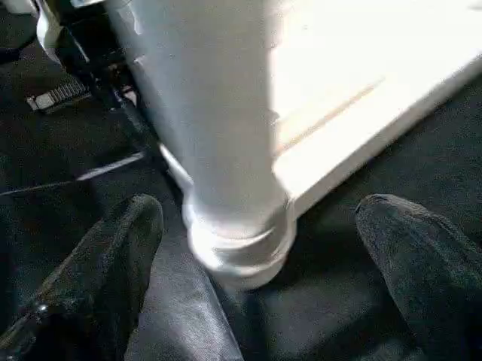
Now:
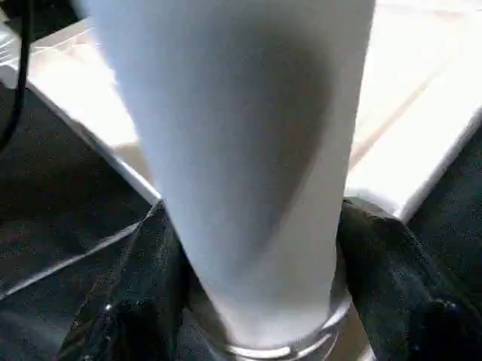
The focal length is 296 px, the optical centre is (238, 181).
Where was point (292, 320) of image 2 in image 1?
[227, 220]
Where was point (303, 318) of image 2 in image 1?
[235, 220]
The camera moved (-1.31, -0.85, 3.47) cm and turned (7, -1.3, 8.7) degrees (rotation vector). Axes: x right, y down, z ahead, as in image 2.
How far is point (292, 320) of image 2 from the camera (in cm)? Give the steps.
In image 1: (227, 220)
Lens distortion: small
With the camera's turn undone = (227, 220) rotated by (-7, 1.3, -8.7) degrees = (242, 258)
Shift in y = 258 − 320 = -62 px
Pixels from centre = 258 − 181 = 77 px
Depth = (focal length × move down − pixels from centre × move ahead) / shift = (296 × (-0.85) − 77 × 3.47) / (-62) = (-251.6 − 267.19) / (-62) = -518.79 / (-62) = 8.4 cm
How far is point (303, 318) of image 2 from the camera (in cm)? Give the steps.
In image 1: (235, 220)
Lens distortion: small
With the camera's turn undone = (235, 220) rotated by (-7, 1.3, -8.7) degrees = (251, 257)
Shift in y = 257 − 318 = -61 px
Pixels from centre = 257 − 181 = 76 px
Depth = (focal length × move down − pixels from centre × move ahead) / shift = (296 × (-0.85) − 76 × 3.47) / (-61) = (-251.6 − 263.72) / (-61) = -515.32 / (-61) = 8.4 cm
